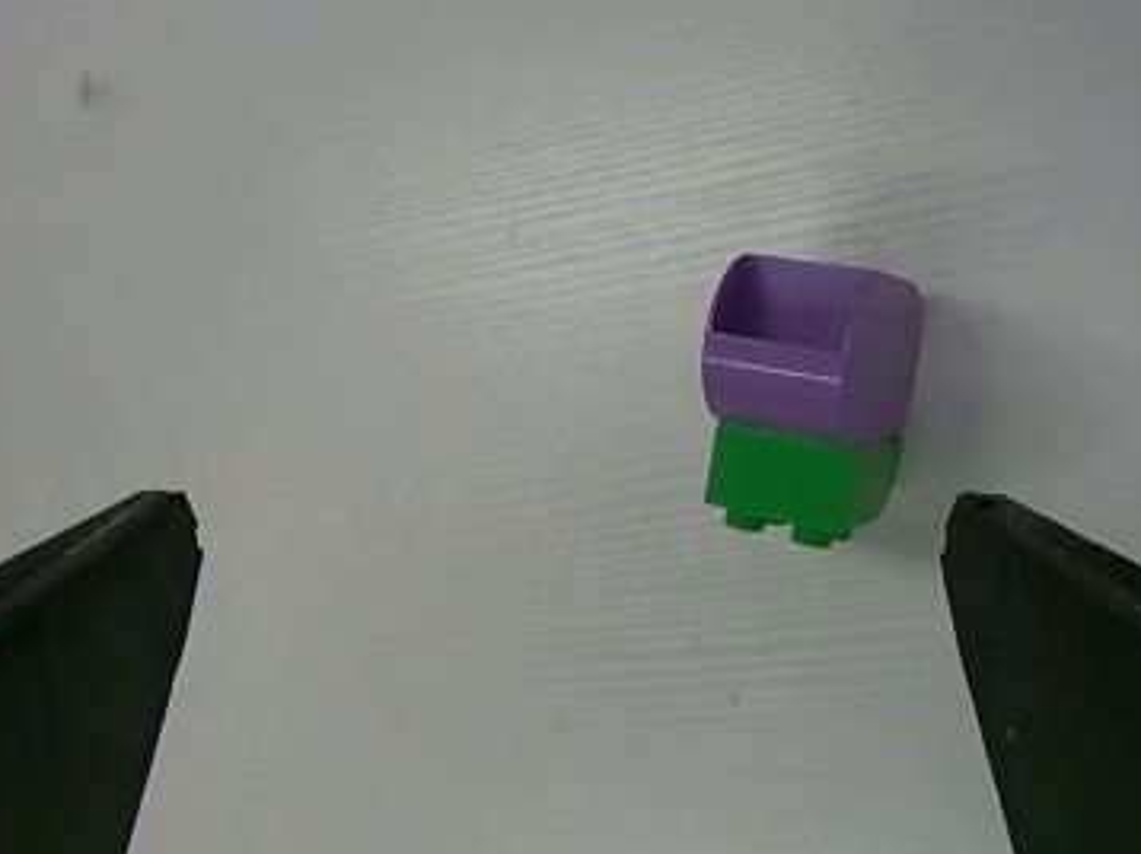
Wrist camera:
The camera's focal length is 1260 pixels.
(1) If something struck the purple lego at column 811, row 352 on its right as seen in the photo, would the purple lego at column 811, row 352 move toward the edge or the middle of the frame?
Solution: the middle
(2) After a top-bottom mirror of this image, would the purple lego at column 811, row 352 sit in the right or left half?
Solution: right
